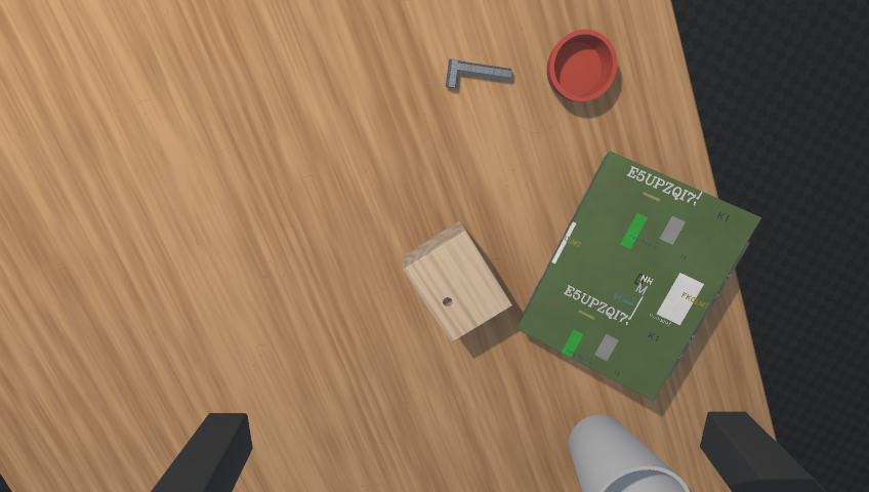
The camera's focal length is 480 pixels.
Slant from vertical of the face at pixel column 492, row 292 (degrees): 90°
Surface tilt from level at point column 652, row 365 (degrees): 18°
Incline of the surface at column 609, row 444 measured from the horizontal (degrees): 82°
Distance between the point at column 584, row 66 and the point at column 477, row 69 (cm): 8.4 cm
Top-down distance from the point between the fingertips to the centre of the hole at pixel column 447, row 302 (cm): 5.0 cm
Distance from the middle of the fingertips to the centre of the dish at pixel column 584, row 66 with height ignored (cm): 16.8 cm
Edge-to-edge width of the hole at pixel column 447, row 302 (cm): 0.7 cm
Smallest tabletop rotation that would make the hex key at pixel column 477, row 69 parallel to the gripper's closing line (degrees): 8°
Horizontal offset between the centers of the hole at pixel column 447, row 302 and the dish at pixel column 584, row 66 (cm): 20.1 cm
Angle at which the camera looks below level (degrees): 78°
